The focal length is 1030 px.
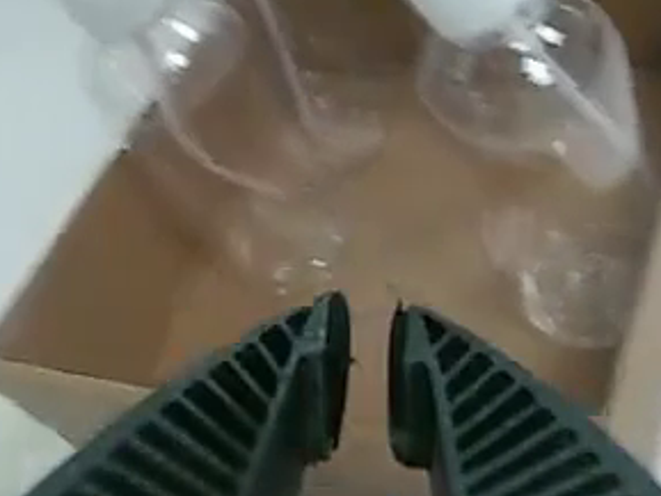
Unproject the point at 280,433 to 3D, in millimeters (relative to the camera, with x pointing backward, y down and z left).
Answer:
(-109, 19, 5)

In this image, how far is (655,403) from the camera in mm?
226

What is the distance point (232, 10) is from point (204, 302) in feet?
0.326

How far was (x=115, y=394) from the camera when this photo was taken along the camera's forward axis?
0.786ft

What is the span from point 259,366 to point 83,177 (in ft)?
0.936

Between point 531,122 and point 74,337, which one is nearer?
point 531,122

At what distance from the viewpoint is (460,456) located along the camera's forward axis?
0.105m

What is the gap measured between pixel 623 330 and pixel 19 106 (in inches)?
11.09

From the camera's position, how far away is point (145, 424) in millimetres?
106

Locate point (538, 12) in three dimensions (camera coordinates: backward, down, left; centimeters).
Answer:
(-19.4, -4.5, -4.0)

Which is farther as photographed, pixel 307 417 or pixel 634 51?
pixel 634 51

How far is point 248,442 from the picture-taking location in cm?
10.8

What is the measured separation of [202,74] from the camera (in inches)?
10.24

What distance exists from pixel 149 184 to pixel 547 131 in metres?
0.132

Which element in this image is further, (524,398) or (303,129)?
(303,129)

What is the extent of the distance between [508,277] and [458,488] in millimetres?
185

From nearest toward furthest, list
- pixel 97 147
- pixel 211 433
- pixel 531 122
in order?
1. pixel 211 433
2. pixel 531 122
3. pixel 97 147

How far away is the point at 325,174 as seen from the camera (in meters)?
0.317

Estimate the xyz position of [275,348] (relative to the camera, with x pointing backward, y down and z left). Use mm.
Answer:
(-123, 12, 6)

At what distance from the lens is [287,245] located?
31.3 cm

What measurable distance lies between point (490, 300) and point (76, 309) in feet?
0.363

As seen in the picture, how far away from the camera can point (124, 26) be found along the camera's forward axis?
237mm

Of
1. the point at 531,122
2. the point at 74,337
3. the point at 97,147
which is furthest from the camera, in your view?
the point at 97,147
